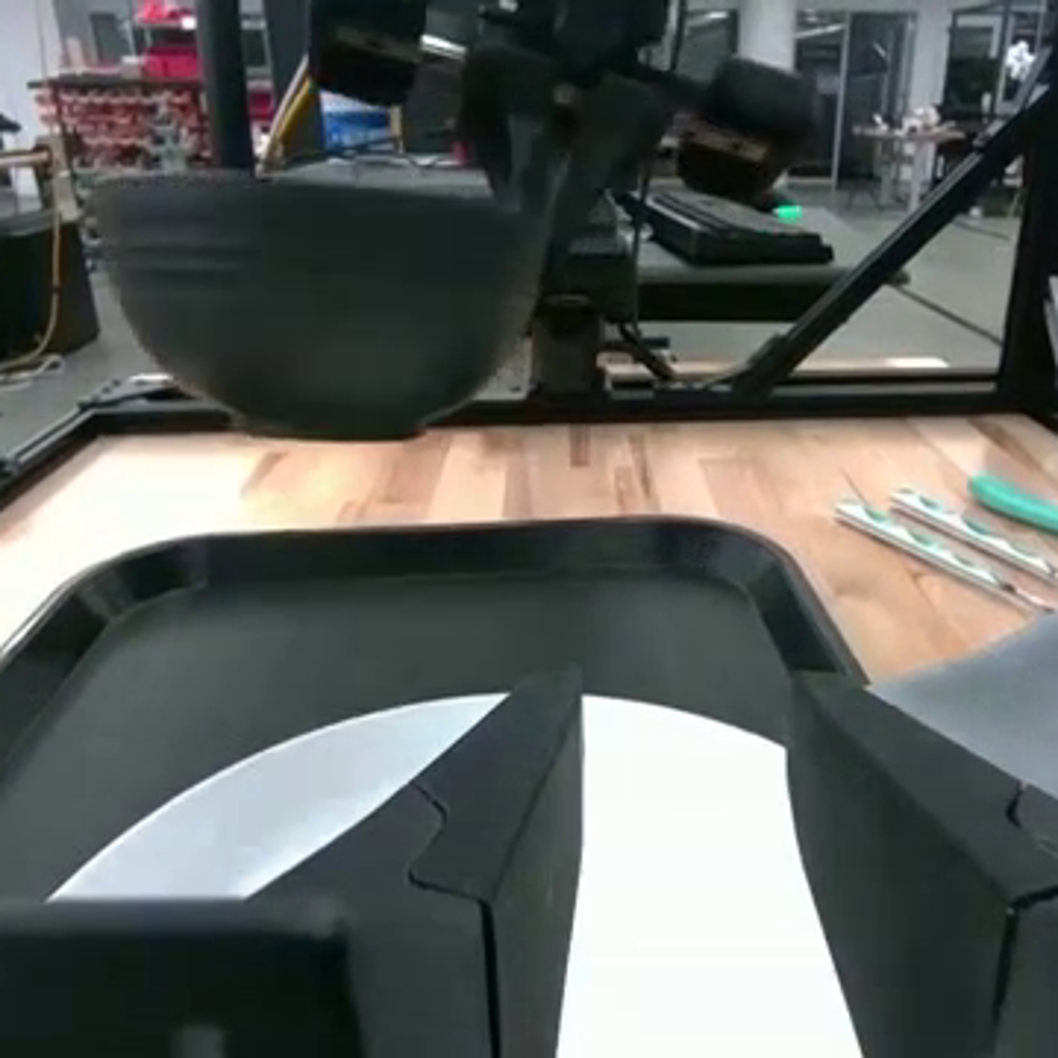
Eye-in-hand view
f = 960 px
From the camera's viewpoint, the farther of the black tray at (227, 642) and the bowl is the black tray.
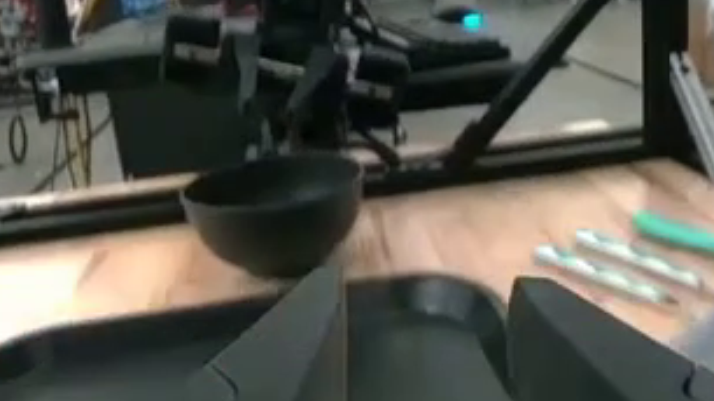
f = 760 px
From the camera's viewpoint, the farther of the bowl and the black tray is the bowl.
